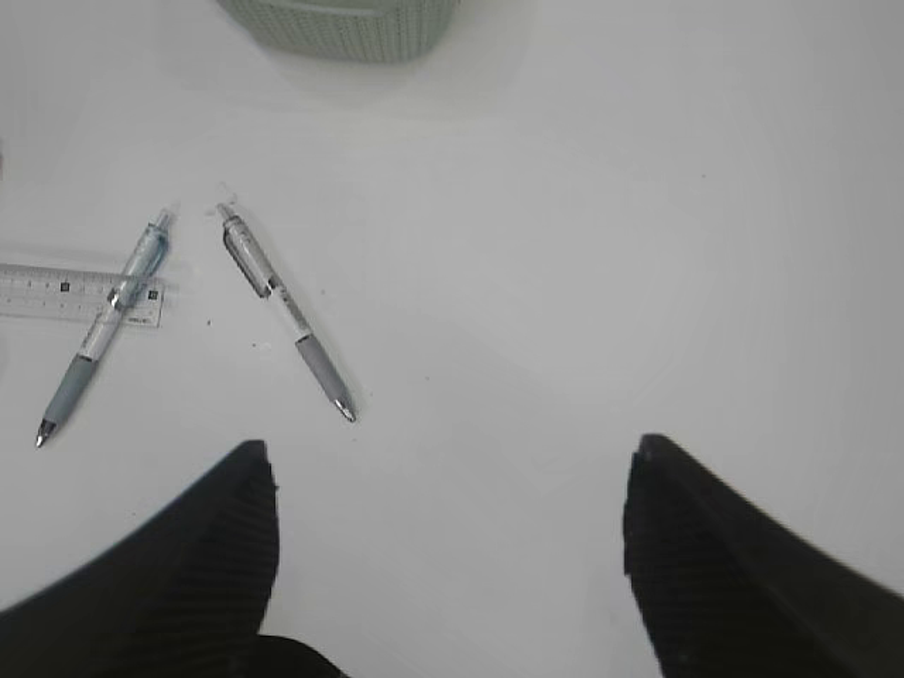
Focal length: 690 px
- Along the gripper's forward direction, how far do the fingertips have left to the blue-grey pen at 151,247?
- 29.0 centimeters.
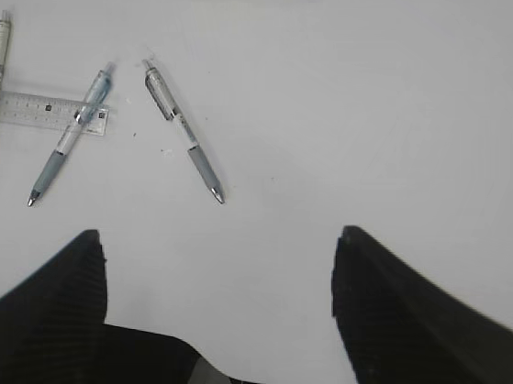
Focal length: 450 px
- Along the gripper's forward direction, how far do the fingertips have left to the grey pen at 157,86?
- 29.6 centimeters.
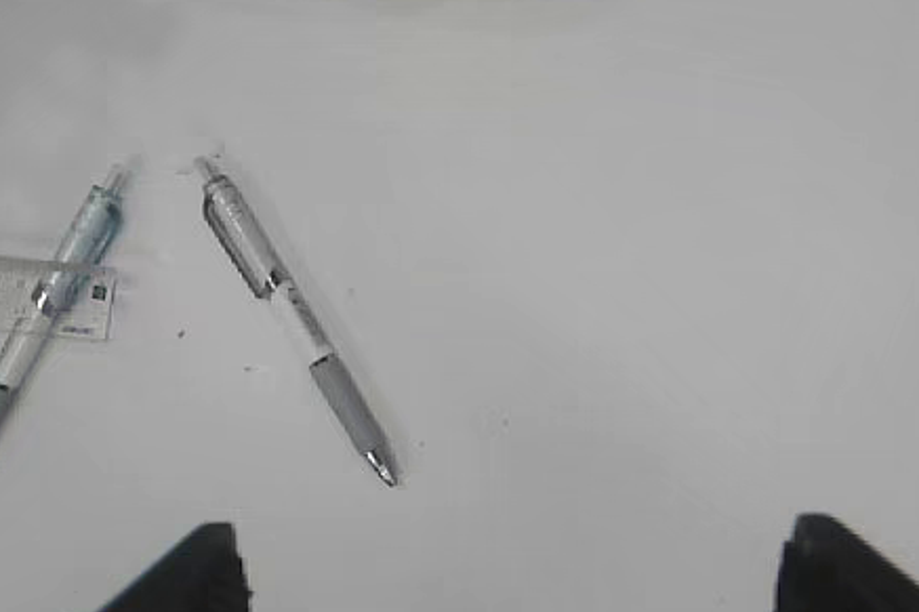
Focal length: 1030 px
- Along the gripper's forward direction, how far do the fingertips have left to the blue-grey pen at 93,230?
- 28.9 centimeters.
